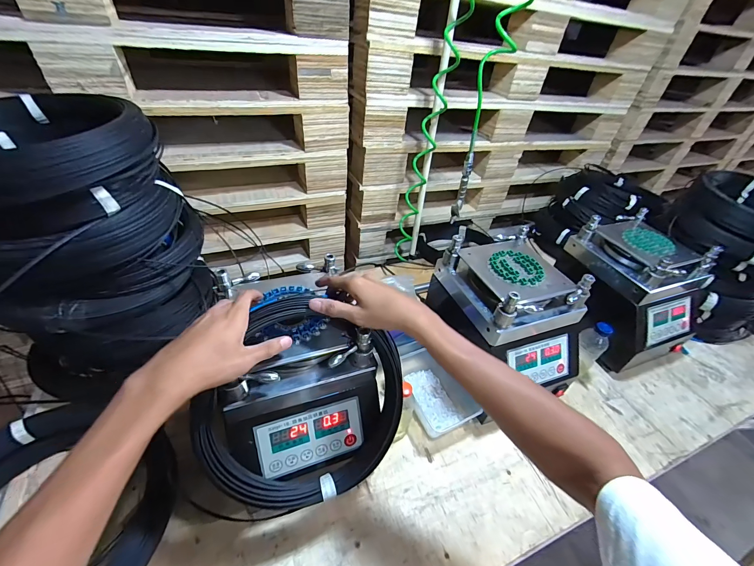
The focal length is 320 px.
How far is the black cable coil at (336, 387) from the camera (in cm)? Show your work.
Edges: (295, 294), (295, 509)
Physical span ≈ 29.9 cm
Apparent span = 509 - 294 = 215 px
Depth = focal length · physical span / apparent span = 320 · 29.9 / 215 = 44.5 cm
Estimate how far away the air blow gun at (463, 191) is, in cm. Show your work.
Edges: (473, 151), (452, 223)
Physical span ≈ 19.7 cm
Apparent span = √((473 - 452)² + (223 - 151)²) = 75 px
Depth = focal length · physical span / apparent span = 320 · 19.7 / 75 = 84.1 cm
